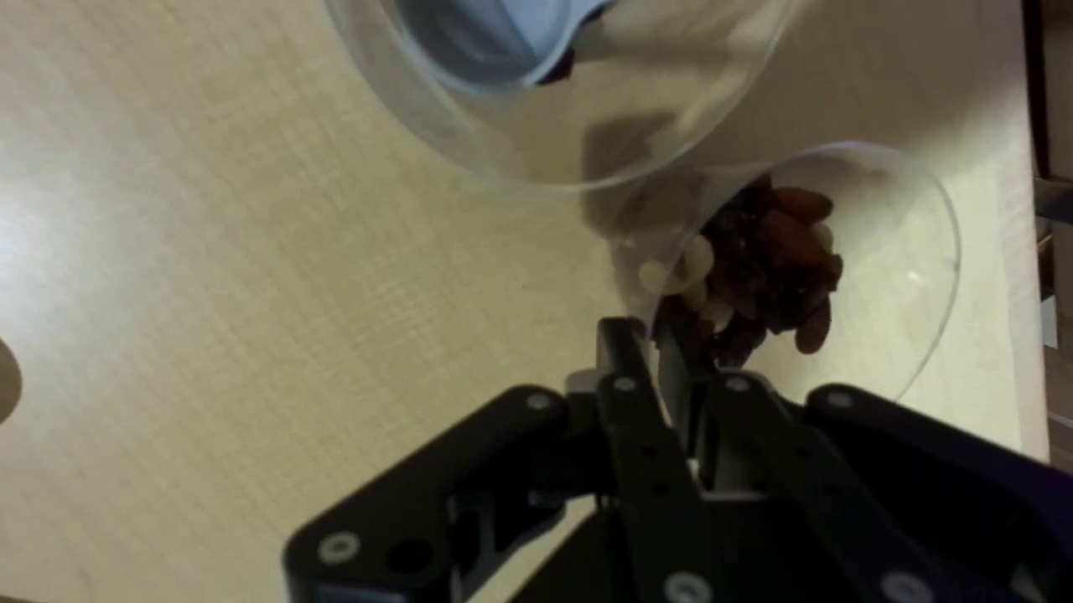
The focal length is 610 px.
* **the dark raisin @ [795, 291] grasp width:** 20 millimeters
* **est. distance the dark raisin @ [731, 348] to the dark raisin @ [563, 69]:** 96 millimeters
